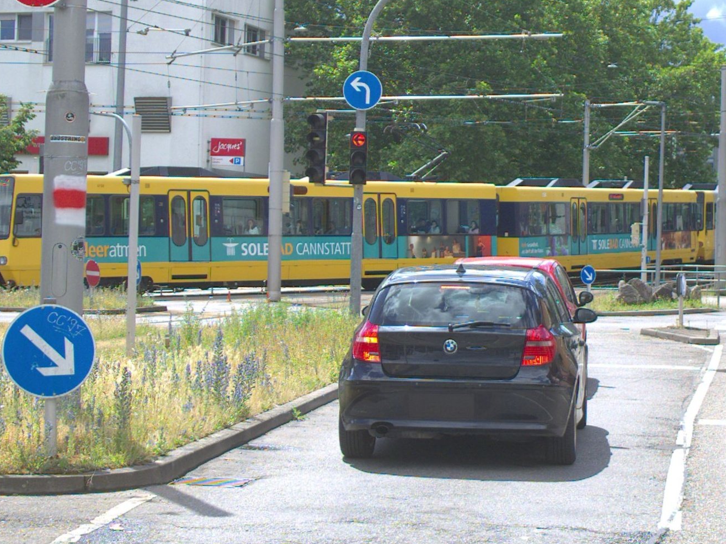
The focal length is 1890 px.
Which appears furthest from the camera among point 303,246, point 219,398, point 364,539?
point 303,246

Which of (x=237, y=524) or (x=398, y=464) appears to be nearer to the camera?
(x=237, y=524)

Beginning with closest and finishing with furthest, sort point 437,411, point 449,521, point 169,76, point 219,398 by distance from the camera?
point 449,521, point 437,411, point 219,398, point 169,76

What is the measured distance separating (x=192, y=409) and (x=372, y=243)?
43554 mm

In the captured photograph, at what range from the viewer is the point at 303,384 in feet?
59.3

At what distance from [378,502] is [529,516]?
1032 mm

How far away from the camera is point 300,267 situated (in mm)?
56533

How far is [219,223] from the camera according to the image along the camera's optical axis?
54.6m

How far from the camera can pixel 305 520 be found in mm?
10697

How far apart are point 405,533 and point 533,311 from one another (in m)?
4.38

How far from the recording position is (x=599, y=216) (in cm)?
6823

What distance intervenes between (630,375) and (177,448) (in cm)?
1170

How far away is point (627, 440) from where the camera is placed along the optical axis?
1572 centimetres

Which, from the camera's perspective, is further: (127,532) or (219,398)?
(219,398)

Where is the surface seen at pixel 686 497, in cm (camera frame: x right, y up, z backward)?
(207, -144, -1209)

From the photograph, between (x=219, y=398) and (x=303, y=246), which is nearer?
(x=219, y=398)

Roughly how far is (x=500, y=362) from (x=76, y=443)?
2924mm

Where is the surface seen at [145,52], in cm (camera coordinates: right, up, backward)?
(-916, 919, -7971)

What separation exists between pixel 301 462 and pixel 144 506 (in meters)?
2.76

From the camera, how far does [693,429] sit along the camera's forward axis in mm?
16827

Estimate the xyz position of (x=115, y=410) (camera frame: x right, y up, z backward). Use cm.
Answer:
(-192, -107, -1467)

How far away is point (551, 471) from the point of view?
527 inches

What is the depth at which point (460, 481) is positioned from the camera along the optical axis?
12.8 m
